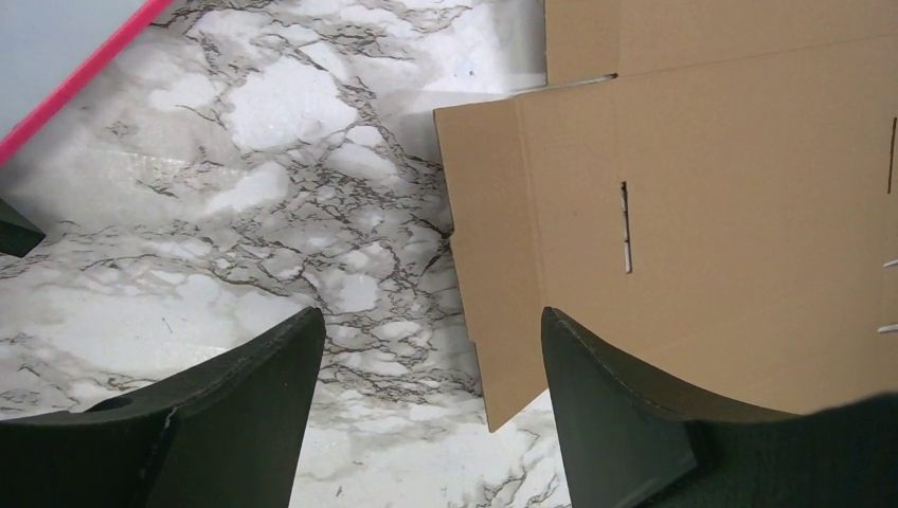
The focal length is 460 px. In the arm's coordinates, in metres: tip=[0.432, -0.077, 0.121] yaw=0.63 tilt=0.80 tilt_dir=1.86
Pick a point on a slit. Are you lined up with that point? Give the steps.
Slit: at (625, 195)
Where the gripper would land if it went straight down: (375, 270)
Error right in the picture ~ 0.157 m
Error up in the picture ~ 0.041 m
Picture right, in the arm's axes = (cos(yaw), sin(yaw)) = (cos(0.63), sin(0.63)) = (0.808, 0.589)
Picture up, in the arm's axes = (-sin(yaw), cos(yaw)) = (-0.589, 0.808)
Move = error right * picture right + error up * picture up = 0.157 * (0.808, 0.589) + 0.041 * (-0.589, 0.808) = (0.103, 0.126) m
New position = tip + move = (0.432, -0.077) + (0.103, 0.126) = (0.535, 0.049) m
Distance to move = sqrt(0.103**2 + 0.126**2) = 0.163 m
Lined up (within 0.02 m)? 0.163 >= 0.02, so no
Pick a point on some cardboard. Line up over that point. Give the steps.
Cardboard: at (737, 288)
Where the gripper would land if it went straight down: (375, 270)
Error right in the picture ~ 0.263 m
Error up in the picture ~ -0.026 m
Picture right, in the arm's axes = (cos(yaw), sin(yaw)) = (cos(0.63), sin(0.63)) = (0.808, 0.589)
Picture up, in the arm's axes = (-sin(yaw), cos(yaw)) = (-0.589, 0.808)
Move = error right * picture right + error up * picture up = 0.263 * (0.808, 0.589) + (-0.026) * (-0.589, 0.808) = (0.228, 0.134) m
New position = tip + move = (0.432, -0.077) + (0.228, 0.134) = (0.660, 0.057) m
Distance to move = sqrt(0.228**2 + 0.134**2) = 0.264 m
Lined up before moving (within 0.02 m)? 0.264 >= 0.02, so no
